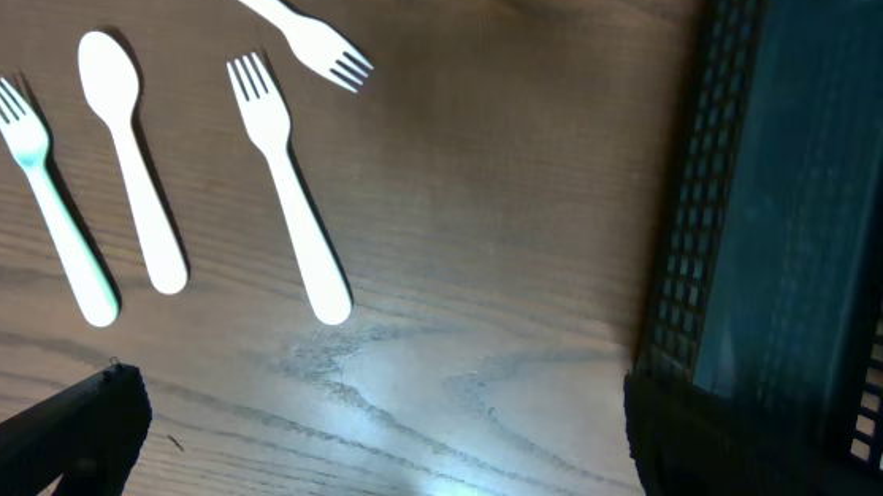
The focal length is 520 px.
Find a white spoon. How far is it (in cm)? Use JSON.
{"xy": [110, 78], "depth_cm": 30.9}
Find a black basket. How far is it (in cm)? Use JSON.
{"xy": [764, 314], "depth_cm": 27.6}
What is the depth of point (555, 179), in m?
0.290
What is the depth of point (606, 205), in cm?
28.8
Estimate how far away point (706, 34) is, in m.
0.273
